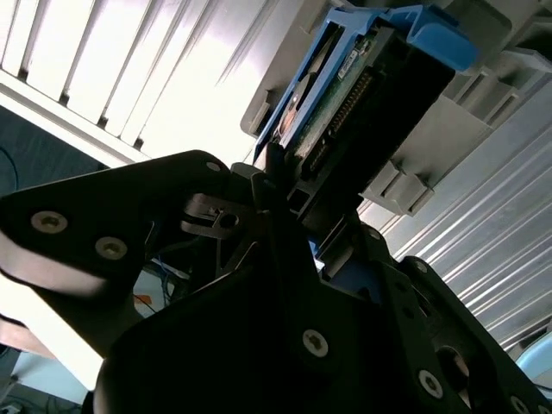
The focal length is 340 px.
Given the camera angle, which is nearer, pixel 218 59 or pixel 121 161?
pixel 218 59

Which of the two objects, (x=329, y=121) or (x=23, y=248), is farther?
(x=329, y=121)

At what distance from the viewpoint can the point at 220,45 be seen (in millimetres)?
302

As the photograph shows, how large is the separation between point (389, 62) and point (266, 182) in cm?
5.6

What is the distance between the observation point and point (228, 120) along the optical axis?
0.337 m

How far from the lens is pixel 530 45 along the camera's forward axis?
280mm

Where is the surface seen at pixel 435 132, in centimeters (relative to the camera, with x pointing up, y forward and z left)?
(7.0, 32.8, -15.4)

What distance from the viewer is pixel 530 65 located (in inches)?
10.92

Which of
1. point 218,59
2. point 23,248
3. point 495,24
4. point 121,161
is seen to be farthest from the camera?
point 121,161

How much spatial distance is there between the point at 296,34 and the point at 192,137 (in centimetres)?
14.1

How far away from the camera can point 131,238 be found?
0.077m

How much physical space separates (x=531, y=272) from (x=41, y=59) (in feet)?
1.941

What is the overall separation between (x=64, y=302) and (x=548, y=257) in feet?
1.675

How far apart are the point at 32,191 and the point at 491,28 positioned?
205mm

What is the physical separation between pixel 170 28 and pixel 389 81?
0.252 metres

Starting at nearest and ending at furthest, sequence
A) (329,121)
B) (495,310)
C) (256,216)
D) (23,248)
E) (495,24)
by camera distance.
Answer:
(23,248) → (256,216) → (329,121) → (495,24) → (495,310)

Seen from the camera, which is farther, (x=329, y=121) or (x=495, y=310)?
(x=495, y=310)

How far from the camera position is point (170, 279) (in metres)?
1.323

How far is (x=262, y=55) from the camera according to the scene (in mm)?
305

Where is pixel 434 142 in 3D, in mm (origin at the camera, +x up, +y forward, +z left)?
(61, 334, -156)

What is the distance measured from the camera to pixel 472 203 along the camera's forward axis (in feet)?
1.231

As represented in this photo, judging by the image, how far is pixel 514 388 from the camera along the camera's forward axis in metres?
0.086

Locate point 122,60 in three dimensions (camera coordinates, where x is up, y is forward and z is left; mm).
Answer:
(133, 311, 140)
